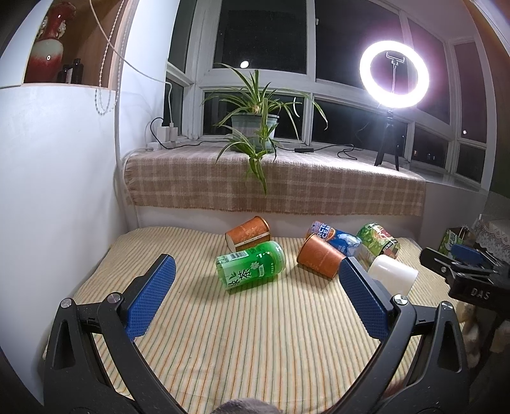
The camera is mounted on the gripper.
Would a stick that only spans the distance from the camera to the orange paper cup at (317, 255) be long enough to touch the potted plant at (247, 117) from the camera? Answer in JSON.
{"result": "no"}
A graduated filter darkens the photo progressively toward its bottom edge. Which of the potted plant or the orange paper cup gets darkened more? Answer in JSON.
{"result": "the orange paper cup"}
A scanner reads this picture one horizontal line at a time, beginning with the top line. Which of the potted plant or the orange paper cup does it reach first? Answer in JSON.
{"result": "the potted plant"}
